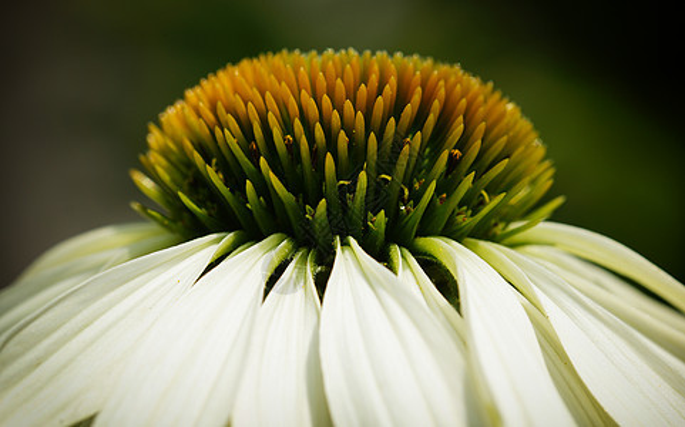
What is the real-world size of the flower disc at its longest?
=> It's about 28 mm long.
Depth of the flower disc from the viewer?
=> Looks like 41 mm.
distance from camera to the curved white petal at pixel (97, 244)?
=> Roughly 54 mm.
